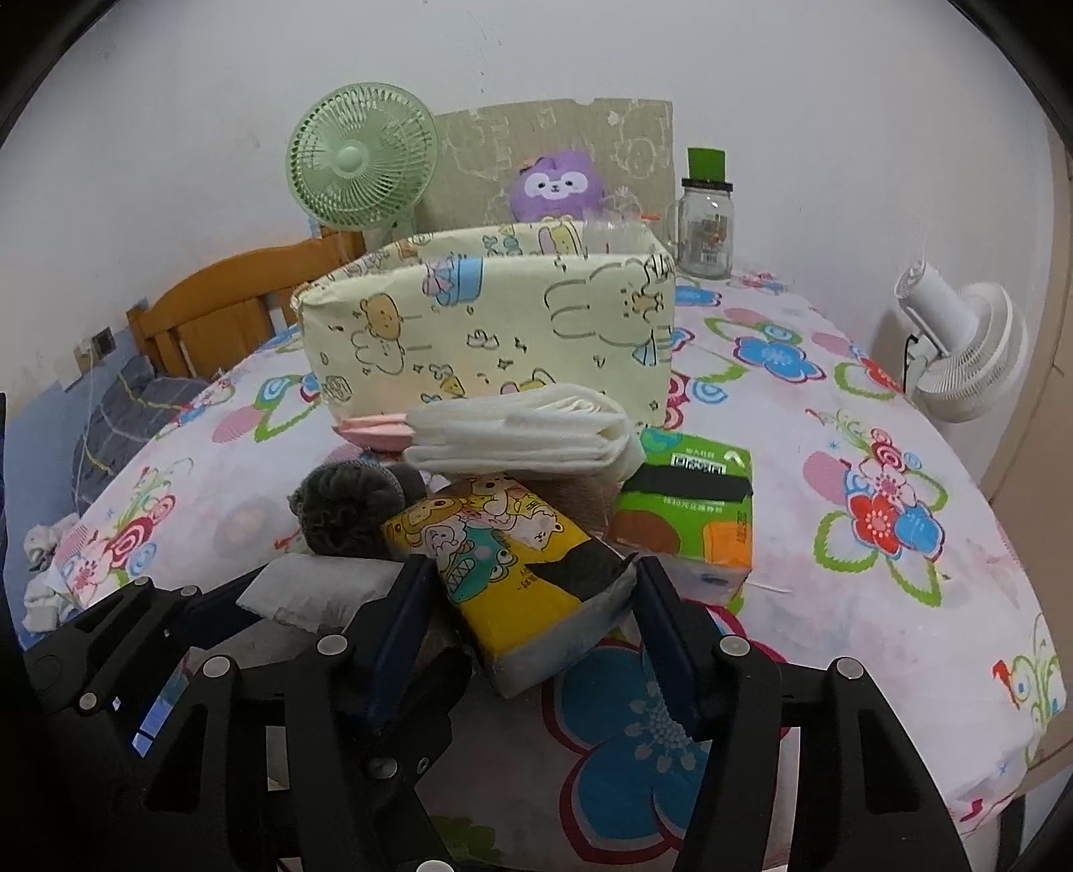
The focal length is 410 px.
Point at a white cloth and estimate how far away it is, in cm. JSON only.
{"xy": [556, 428], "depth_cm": 12.2}
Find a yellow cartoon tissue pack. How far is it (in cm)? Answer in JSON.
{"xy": [538, 591], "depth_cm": 9.8}
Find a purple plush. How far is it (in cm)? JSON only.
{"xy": [560, 186], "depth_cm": 48.9}
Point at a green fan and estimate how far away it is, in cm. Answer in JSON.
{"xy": [363, 152], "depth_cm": 36.9}
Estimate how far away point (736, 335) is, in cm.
32.3
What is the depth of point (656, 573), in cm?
10.3
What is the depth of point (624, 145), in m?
0.502
